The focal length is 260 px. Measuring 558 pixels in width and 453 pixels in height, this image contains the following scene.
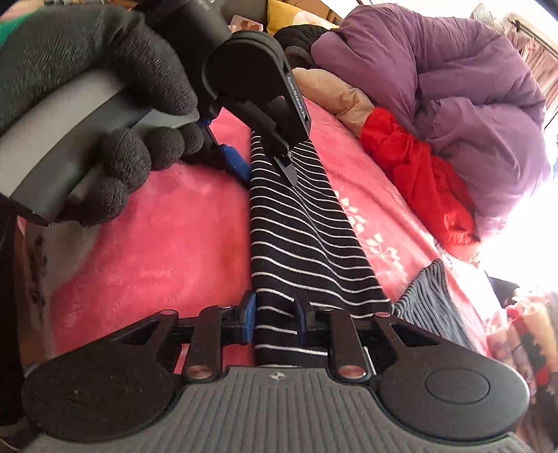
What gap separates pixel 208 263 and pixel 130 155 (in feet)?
0.27

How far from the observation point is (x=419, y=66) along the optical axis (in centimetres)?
54.3

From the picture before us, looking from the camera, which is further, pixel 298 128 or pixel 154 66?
pixel 298 128

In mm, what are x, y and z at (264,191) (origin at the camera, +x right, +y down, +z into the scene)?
(-9, -36, 209)

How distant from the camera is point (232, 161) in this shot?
20.3cm

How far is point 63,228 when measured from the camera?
0.344 ft

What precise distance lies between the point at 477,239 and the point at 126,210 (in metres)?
0.76

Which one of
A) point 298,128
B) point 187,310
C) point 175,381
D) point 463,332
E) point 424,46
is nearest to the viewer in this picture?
point 175,381

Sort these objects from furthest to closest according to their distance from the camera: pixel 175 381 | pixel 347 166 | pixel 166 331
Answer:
pixel 347 166 > pixel 166 331 > pixel 175 381

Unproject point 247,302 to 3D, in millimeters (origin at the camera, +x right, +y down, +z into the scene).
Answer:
(-12, 29, 111)

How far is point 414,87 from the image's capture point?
0.54 metres

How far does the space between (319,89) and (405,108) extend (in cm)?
22.7

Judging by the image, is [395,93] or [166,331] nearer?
[166,331]

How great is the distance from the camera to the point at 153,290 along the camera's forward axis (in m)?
0.12

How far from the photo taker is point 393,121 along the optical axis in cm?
53.0

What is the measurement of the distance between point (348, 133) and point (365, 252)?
403mm

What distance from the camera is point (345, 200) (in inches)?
12.55

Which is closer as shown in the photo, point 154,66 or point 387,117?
point 154,66

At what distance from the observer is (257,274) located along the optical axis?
0.16 m

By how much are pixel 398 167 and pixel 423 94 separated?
299mm

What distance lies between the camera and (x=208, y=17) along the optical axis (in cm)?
9.1

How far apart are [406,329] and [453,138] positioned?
60.8 cm

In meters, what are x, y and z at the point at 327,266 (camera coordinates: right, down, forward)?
(0.041, 0.025, 0.201)
